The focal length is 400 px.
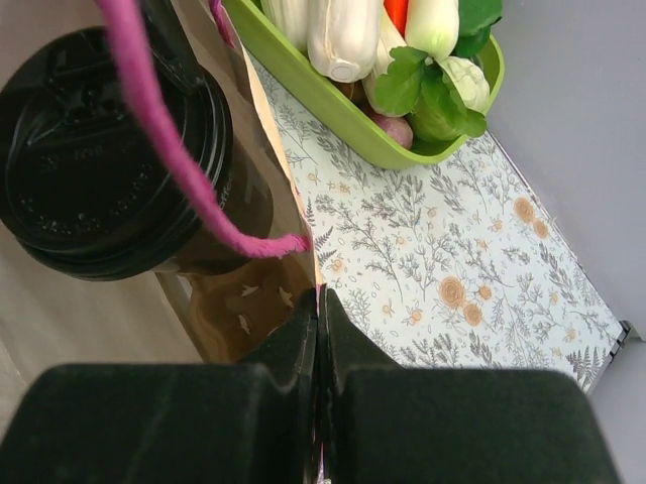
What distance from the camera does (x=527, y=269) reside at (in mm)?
571

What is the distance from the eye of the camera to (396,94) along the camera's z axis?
0.387 m

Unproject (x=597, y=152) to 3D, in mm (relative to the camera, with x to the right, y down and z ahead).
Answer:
(376, -129, 538)

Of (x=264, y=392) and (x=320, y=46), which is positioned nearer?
(x=264, y=392)

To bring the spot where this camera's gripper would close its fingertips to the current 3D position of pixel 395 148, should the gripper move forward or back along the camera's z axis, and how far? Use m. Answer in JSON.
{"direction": "forward", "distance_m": 0.275}

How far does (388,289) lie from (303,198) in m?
0.147

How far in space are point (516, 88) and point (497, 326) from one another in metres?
0.341

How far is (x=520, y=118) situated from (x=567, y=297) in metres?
0.279

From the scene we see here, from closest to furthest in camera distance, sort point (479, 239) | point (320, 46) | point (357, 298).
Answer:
1. point (320, 46)
2. point (357, 298)
3. point (479, 239)

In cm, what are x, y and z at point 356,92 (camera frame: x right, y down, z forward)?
(3.7, -17.2, 44.1)

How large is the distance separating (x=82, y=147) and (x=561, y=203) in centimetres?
66.1

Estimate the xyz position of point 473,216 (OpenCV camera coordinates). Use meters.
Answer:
(0.211, -0.042, 0.556)

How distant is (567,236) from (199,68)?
67.0 cm

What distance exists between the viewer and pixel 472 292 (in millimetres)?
522

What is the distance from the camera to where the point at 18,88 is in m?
0.136

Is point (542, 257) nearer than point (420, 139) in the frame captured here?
No

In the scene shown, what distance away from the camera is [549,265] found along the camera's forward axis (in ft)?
1.946

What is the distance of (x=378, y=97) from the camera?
373mm

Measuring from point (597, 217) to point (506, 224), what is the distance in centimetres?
14.1

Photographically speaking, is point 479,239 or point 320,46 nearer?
point 320,46

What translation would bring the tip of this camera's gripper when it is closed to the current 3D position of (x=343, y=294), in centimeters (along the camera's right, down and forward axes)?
(2.4, 3.5, 29.8)

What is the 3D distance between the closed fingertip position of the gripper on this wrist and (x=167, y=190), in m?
0.065

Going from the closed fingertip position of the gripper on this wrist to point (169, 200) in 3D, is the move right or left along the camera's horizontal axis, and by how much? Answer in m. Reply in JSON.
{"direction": "left", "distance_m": 0.046}

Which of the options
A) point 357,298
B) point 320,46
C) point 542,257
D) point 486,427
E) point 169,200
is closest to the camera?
point 486,427

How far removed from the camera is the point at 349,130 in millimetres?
455

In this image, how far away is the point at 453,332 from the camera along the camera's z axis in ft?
1.620

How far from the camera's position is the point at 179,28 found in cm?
11.5
